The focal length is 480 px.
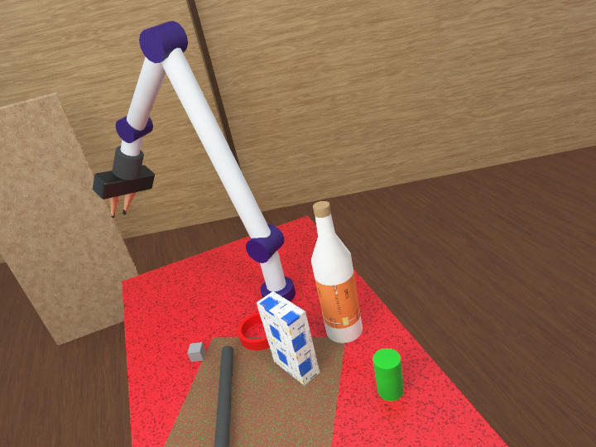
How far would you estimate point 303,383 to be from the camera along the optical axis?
88.9 cm

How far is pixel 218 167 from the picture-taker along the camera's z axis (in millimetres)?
966

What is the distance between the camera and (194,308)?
1.15m

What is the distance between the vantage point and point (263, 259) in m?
1.03

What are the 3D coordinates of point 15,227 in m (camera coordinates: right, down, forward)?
(-1.309, 0.018, 2.194)

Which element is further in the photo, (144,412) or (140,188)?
(140,188)

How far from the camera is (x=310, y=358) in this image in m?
0.88

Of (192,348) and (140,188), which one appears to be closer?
(192,348)

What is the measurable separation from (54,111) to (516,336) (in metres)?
2.19

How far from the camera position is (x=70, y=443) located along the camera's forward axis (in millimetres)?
1970

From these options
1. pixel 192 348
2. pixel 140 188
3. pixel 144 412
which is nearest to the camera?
pixel 144 412

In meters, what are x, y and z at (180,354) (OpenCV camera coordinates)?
(-0.253, 0.283, 1.024)

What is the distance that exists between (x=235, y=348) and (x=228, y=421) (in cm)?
19.8

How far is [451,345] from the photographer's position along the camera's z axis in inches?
80.40

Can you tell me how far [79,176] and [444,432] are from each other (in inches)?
77.85

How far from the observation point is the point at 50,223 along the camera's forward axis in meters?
2.24

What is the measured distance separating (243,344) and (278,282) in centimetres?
16.1

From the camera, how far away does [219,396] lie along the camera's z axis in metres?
0.88

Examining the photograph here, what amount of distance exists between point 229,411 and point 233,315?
280 millimetres

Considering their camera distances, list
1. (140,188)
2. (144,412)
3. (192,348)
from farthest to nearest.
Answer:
1. (140,188)
2. (192,348)
3. (144,412)

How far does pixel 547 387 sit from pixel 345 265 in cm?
135.1

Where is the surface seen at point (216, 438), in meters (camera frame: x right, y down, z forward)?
(-0.138, 0.363, 0.801)
